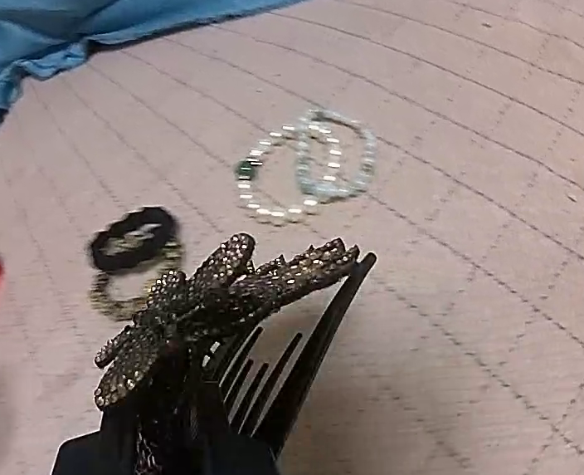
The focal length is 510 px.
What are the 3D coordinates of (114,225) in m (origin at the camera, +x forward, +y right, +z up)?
(0.304, -0.111, 0.008)

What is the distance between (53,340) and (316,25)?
296 millimetres

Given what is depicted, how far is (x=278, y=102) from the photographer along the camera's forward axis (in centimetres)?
33.2

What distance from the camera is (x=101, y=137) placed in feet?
1.28

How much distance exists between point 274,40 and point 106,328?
25.3cm

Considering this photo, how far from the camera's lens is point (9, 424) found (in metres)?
0.24

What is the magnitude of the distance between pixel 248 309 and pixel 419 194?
0.16 m

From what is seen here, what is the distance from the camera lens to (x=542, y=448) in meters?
0.16

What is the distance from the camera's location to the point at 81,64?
1.682 feet

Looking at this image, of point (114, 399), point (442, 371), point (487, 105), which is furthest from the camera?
point (487, 105)

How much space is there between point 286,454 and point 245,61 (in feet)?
0.95

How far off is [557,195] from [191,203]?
0.682ft

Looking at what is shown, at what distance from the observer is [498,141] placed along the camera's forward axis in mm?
252

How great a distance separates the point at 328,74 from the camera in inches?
13.00

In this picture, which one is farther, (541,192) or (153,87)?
(153,87)

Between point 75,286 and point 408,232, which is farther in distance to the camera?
point 75,286

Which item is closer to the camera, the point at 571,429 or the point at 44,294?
the point at 571,429

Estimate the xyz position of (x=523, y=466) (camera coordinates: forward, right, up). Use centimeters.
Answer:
(16.1, 9.0, -7.9)

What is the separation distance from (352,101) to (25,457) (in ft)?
0.92

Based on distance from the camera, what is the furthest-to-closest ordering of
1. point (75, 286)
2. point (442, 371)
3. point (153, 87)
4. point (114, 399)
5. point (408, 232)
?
1. point (153, 87)
2. point (75, 286)
3. point (408, 232)
4. point (442, 371)
5. point (114, 399)

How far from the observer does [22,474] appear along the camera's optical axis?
220 millimetres

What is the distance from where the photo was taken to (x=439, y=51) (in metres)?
0.31

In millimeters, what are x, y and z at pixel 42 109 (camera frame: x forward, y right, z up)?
(480, -257, 141)
